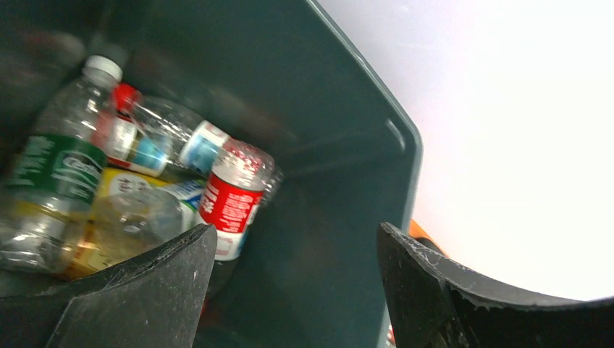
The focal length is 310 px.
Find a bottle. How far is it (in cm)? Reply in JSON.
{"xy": [52, 184], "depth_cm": 28.3}
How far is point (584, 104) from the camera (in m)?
0.269
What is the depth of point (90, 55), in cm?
33.4
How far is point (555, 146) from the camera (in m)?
0.309
